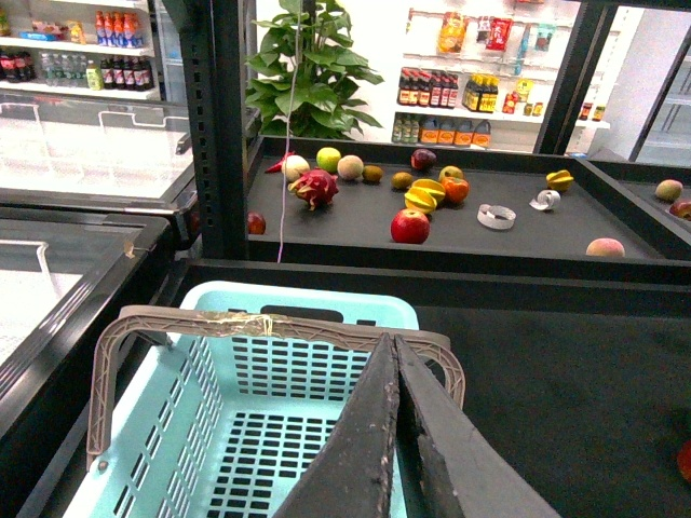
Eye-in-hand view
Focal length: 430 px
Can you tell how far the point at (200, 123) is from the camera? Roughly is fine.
0.69 meters

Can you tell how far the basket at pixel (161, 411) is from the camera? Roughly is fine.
0.42 meters

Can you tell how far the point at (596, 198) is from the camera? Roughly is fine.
1.44 meters

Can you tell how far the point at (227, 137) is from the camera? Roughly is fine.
0.73 meters

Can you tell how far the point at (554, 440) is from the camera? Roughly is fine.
0.62 meters

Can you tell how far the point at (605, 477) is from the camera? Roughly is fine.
0.58 meters

